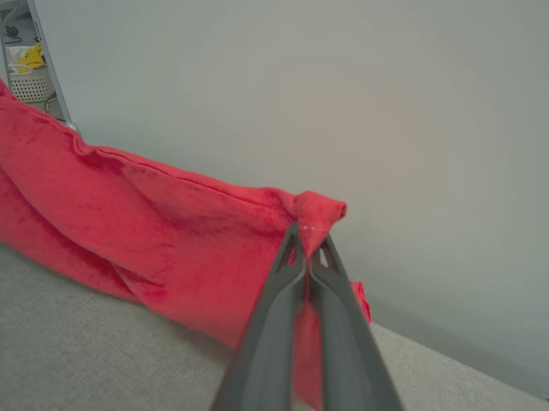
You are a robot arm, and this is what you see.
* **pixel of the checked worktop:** Not found
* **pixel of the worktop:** column 46, row 337
